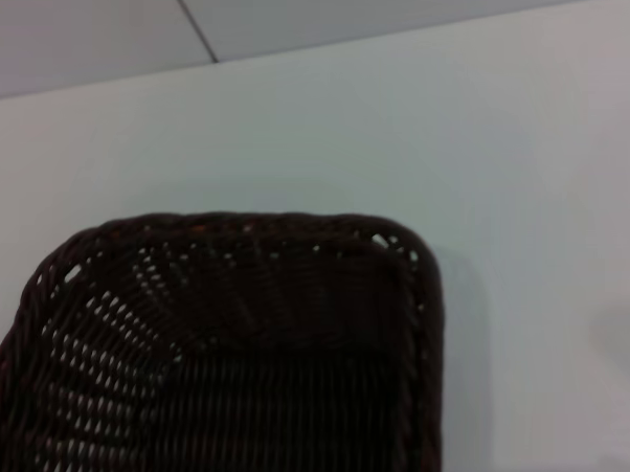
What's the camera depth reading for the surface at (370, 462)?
~326 mm
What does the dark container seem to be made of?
It seems to be made of woven wicker or a similar wicker-like material.
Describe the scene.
A dark brown woven basket sits on a plain white surface, with its near side cut off by the bottom of the photo. The basket looks empty. Behind the white surface is a greyish area with a thin dark line running across it.
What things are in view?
A dark woven basket, a white surface and a greyish area with a dark line behind it are in view.
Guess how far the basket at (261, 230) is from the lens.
~295 mm
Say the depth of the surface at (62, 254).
~323 mm
